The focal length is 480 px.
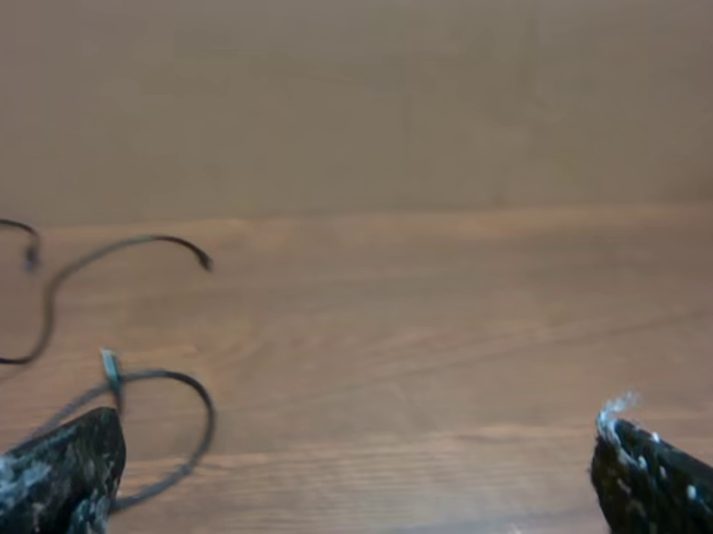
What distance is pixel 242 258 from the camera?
0.579 metres

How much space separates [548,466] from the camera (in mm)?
351

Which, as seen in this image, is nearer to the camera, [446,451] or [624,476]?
[624,476]

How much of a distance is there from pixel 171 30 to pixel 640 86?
0.597 metres

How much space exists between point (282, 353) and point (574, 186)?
0.509 meters

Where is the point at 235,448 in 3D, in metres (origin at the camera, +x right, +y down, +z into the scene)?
(-0.091, 0.136, 0.361)

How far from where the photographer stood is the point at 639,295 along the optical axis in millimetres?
525

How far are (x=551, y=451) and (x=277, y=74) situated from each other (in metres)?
0.492

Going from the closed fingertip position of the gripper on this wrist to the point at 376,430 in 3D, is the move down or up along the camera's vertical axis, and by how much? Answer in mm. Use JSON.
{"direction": "down", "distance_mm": 94}

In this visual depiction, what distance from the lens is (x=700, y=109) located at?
26.13 inches

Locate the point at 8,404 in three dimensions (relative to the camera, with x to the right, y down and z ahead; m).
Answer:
(-0.284, 0.112, 0.394)

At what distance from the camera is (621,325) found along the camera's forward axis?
0.484m

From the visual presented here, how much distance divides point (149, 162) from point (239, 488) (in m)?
0.442

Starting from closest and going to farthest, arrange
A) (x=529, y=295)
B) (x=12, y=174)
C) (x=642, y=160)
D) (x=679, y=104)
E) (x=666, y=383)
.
(x=666, y=383)
(x=529, y=295)
(x=12, y=174)
(x=679, y=104)
(x=642, y=160)

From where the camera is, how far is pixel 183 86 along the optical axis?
0.572 metres

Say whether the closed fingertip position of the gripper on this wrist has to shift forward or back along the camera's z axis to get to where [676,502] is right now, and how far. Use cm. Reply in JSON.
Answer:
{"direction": "back", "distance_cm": 2.5}

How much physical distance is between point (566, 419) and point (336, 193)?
1.353 feet

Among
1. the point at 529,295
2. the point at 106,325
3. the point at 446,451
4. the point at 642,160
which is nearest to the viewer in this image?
the point at 446,451

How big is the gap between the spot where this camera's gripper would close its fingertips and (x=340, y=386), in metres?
0.327

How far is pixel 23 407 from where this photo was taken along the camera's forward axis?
392 millimetres

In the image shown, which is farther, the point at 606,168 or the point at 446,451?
the point at 606,168

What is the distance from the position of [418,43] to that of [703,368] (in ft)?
1.507

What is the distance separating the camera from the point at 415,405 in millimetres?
398

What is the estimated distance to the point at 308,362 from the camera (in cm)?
43.8

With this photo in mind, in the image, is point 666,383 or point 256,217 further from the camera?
point 256,217

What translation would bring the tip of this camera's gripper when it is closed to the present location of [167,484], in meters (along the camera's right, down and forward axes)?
(-0.133, 0.118, 0.242)

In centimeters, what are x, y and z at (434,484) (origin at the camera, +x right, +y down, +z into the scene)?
(5.5, 15.4, 34.0)
